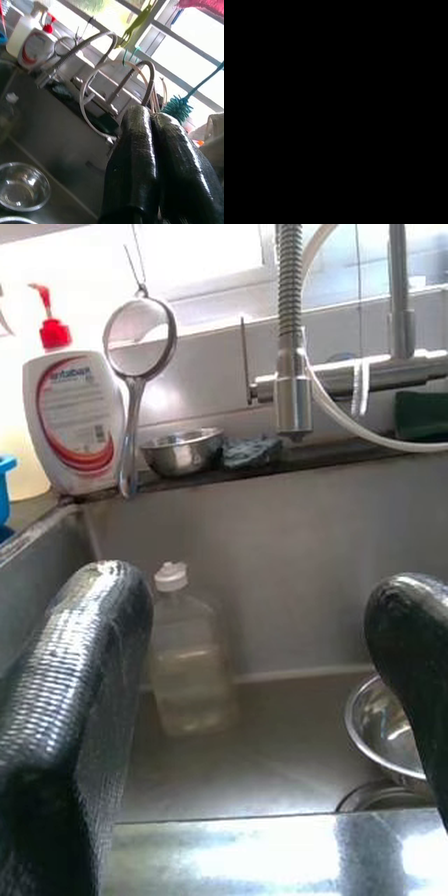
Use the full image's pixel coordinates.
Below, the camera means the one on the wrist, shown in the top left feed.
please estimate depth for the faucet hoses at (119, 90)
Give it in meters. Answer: Estimated at 0.571 meters.
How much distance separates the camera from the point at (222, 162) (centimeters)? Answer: 40.2 centimeters.
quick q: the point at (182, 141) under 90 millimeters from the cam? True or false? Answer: true
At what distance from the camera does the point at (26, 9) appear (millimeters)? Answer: About 683 millimeters.
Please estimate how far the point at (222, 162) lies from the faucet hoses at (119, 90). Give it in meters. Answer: Around 0.327 meters.
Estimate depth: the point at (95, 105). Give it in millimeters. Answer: Approximately 603 millimeters.
